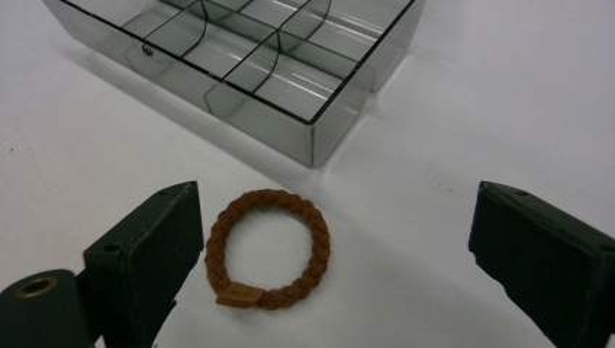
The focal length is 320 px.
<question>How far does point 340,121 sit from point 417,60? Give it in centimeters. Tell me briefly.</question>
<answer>9.0 cm</answer>
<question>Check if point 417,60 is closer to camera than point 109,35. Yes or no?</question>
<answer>No.</answer>
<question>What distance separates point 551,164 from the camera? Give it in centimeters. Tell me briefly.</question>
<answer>Looks like 15.9 cm.</answer>
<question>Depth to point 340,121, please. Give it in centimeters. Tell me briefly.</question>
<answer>Approximately 14.5 cm.</answer>
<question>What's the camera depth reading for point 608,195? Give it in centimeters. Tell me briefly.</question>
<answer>Depth: 15.0 cm.</answer>
